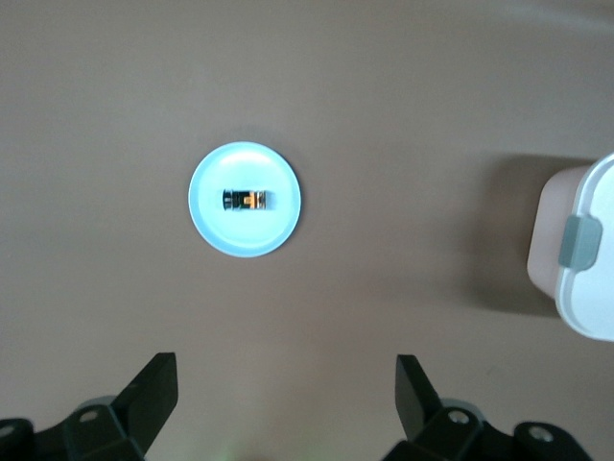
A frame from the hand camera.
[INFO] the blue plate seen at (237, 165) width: 18.5 centimetres
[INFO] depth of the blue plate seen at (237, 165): 60.4 centimetres
